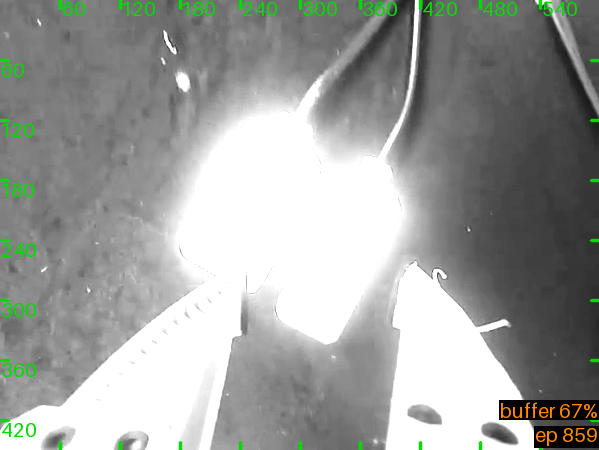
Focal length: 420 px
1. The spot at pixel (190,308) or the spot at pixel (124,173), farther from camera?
the spot at pixel (124,173)
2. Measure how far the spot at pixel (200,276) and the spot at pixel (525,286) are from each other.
0.111 m
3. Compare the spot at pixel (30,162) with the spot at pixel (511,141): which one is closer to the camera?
the spot at pixel (511,141)
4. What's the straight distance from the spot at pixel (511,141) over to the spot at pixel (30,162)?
0.172 m
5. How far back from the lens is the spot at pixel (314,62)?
0.142 m
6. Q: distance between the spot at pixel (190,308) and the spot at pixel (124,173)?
0.076 m
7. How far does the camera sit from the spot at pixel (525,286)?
0.139 m
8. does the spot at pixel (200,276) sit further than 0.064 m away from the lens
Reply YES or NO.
YES
